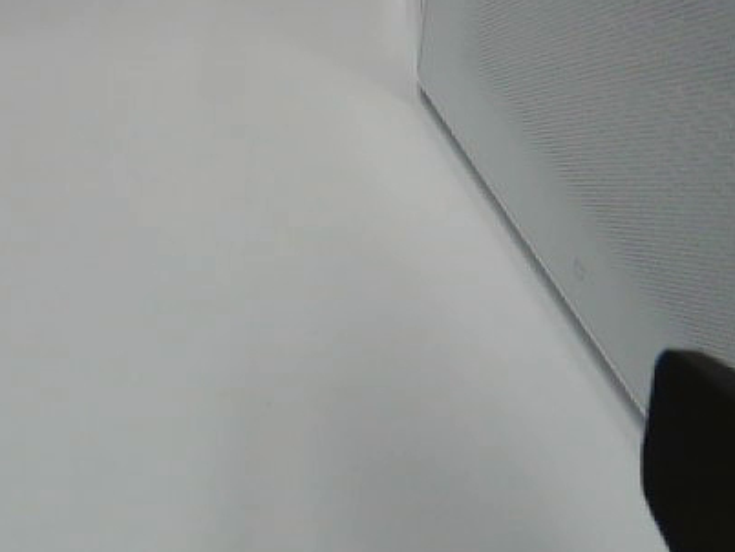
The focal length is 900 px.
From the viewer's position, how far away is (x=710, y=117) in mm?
296

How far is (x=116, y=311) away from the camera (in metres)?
0.426

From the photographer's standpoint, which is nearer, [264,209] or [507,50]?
[507,50]

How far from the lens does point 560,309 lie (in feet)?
1.409

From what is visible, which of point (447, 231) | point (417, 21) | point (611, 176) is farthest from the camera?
point (417, 21)

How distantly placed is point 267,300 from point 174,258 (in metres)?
0.055

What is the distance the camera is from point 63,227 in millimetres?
458

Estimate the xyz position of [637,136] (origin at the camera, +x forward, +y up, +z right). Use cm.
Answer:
(33.7, 5.2, 9.9)

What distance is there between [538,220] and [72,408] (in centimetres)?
23.1

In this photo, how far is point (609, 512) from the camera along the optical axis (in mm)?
372

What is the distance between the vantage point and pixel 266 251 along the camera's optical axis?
1.472 ft

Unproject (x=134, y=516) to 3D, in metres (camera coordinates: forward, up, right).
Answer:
(0.367, -0.095, -0.093)

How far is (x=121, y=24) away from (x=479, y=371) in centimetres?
32.7

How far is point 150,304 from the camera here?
42.9cm

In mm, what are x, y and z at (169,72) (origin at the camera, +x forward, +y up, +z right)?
(532, 123, -120)

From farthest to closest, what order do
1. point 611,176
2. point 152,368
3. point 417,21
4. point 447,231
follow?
point 417,21, point 447,231, point 152,368, point 611,176

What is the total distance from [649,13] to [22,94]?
369mm

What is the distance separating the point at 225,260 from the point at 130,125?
11.8 centimetres

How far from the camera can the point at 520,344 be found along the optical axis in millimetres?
418

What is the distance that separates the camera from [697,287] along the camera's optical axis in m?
0.334

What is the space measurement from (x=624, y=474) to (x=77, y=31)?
409 millimetres

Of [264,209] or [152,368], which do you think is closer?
[152,368]
